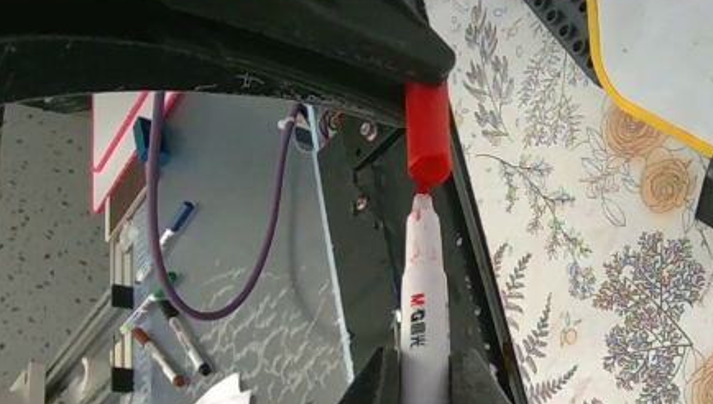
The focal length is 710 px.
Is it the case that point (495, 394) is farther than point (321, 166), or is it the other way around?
point (321, 166)

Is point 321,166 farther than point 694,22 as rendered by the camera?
Yes

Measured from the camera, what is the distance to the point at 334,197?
563 mm

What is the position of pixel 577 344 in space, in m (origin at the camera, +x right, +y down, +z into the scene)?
(0.115, 0.073, 0.354)

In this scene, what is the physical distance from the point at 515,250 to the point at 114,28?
0.938 ft

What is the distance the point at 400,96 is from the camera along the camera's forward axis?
7.91 inches

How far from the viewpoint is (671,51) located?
290mm

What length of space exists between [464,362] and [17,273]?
7.786 ft

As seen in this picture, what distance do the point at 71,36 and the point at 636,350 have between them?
27.6cm

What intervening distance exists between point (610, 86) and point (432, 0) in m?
0.22

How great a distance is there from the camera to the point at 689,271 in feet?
1.03

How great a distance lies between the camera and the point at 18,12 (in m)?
0.16

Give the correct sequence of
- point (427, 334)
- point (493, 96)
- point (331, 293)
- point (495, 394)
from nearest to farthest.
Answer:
point (495, 394) < point (427, 334) < point (493, 96) < point (331, 293)

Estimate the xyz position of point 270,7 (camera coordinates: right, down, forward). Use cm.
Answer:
(-1.9, -4.4, 17.2)

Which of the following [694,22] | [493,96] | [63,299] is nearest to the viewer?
[694,22]

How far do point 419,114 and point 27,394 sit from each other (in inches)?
38.38

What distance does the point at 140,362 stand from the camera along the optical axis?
0.80 metres

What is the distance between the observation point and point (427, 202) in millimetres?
176

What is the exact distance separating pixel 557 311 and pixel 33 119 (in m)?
2.54

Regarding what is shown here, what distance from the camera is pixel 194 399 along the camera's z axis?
676mm

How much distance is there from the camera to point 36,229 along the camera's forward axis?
236.2 centimetres

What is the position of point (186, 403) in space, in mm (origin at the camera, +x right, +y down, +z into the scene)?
(-162, 194, 687)

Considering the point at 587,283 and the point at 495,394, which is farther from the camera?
the point at 587,283
